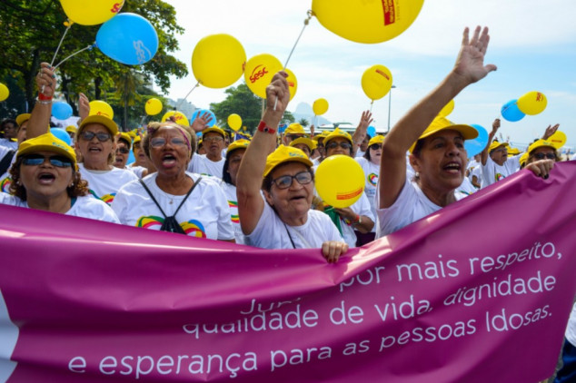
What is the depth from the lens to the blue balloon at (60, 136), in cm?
607.8
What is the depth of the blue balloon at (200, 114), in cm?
583.2
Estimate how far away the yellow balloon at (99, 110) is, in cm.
624.6
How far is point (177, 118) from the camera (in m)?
5.482
